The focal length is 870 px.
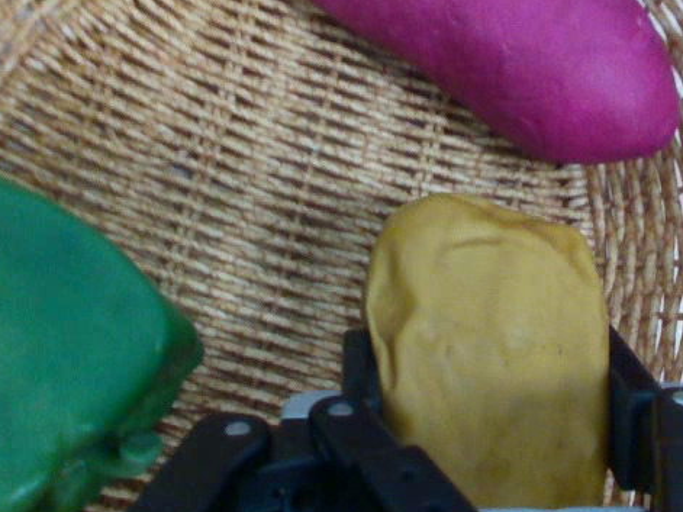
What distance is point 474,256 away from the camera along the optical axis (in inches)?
6.96

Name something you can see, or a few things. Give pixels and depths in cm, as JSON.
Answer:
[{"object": "potato", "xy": [490, 345], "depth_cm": 16.8}, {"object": "green pepper", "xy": [3, 345], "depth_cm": 17.0}, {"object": "magenta vegetable", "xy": [490, 29], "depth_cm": 22.0}]

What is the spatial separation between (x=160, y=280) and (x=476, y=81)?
100 millimetres

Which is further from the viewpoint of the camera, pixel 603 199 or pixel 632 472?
pixel 603 199

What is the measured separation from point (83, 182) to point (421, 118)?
98mm

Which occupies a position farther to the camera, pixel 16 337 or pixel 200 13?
pixel 200 13

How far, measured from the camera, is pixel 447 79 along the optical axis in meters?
0.24

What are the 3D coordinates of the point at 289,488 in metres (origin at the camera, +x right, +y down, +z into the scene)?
(-0.008, 0.037, 0.140)

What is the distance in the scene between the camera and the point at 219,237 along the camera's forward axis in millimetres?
244

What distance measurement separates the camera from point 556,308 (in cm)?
17.2

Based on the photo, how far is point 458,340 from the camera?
169mm

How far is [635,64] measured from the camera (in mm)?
216

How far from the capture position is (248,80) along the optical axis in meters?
0.26

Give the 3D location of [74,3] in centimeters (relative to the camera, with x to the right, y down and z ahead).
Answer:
(-7.6, -7.2, 25.4)

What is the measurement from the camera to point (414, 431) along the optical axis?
165mm

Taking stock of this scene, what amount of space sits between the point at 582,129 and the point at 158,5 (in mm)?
127

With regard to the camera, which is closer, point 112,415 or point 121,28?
point 112,415

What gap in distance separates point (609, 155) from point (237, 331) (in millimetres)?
109
